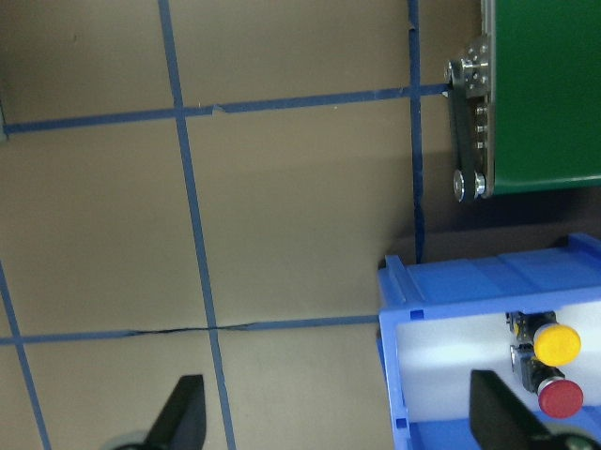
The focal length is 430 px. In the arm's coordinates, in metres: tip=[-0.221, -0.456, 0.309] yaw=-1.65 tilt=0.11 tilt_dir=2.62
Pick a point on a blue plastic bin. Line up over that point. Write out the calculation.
Blue plastic bin: pixel (551, 278)
Where the gripper would land: (327, 224)
Offset right in the picture ≈ 0.190 m
Offset up in the picture ≈ -0.030 m
Picture right, in the arm's axes = (cos(yaw), sin(yaw)) = (cos(-1.65), sin(-1.65)) = (-0.079, -0.997)
Picture up, in the arm's axes = (-sin(yaw), cos(yaw)) = (0.997, -0.079)
Move = offset right × picture right + offset up × picture up = 0.190 × (-0.079, -0.997) + (-0.030) × (0.997, -0.079) = (-0.045, -0.187) m
New position = tip + move = (-0.221, -0.456) + (-0.045, -0.187) = (-0.266, -0.643) m
Length of the move = √((-0.045)² + (-0.187)²) = 0.192 m
Already lined up (within 0.02 m)? 0.192 ≥ 0.02, so no
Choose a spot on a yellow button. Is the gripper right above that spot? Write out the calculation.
Yellow button: pixel (558, 344)
Where the gripper would land: (327, 224)
Offset right in the picture ≈ 0.194 m
Offset up in the picture ≈ -0.085 m
Picture right, in the arm's axes = (cos(yaw), sin(yaw)) = (cos(-1.65), sin(-1.65)) = (-0.079, -0.997)
Picture up, in the arm's axes = (-sin(yaw), cos(yaw)) = (0.997, -0.079)
Move = offset right × picture right + offset up × picture up = 0.194 × (-0.079, -0.997) + (-0.085) × (0.997, -0.079) = (-0.100, -0.187) m
New position = tip + move = (-0.221, -0.456) + (-0.100, -0.187) = (-0.321, -0.643) m
Length of the move = √((-0.100)² + (-0.187)²) = 0.212 m
Lined up (within 0.02 m)? 0.212 ≥ 0.02, so no
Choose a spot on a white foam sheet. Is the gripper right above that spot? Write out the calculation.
White foam sheet: pixel (439, 351)
Where the gripper would land: (327, 224)
Offset right in the picture ≈ 0.118 m
Offset up in the picture ≈ -0.133 m
Picture right, in the arm's axes = (cos(yaw), sin(yaw)) = (cos(-1.65), sin(-1.65)) = (-0.079, -0.997)
Picture up, in the arm's axes = (-sin(yaw), cos(yaw)) = (0.997, -0.079)
Move = offset right × picture right + offset up × picture up = 0.118 × (-0.079, -0.997) + (-0.133) × (0.997, -0.079) = (-0.142, -0.107) m
New position = tip + move = (-0.221, -0.456) + (-0.142, -0.107) = (-0.363, -0.563) m
Length of the move = √((-0.142)² + (-0.107)²) = 0.178 m
Lined up (within 0.02 m)? 0.178 ≥ 0.02, so no
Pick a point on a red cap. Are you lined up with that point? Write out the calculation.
Red cap: pixel (560, 397)
Where the gripper would land: (327, 224)
Offset right in the picture ≈ 0.202 m
Offset up in the picture ≈ -0.136 m
Picture right, in the arm's axes = (cos(yaw), sin(yaw)) = (cos(-1.65), sin(-1.65)) = (-0.079, -0.997)
Picture up, in the arm's axes = (-sin(yaw), cos(yaw)) = (0.997, -0.079)
Move = offset right × picture right + offset up × picture up = 0.202 × (-0.079, -0.997) + (-0.136) × (0.997, -0.079) = (-0.152, -0.191) m
New position = tip + move = (-0.221, -0.456) + (-0.152, -0.191) = (-0.373, -0.647) m
Length of the move = √((-0.152)² + (-0.191)²) = 0.244 m
Lined up (within 0.02 m)? 0.244 ≥ 0.02, so no
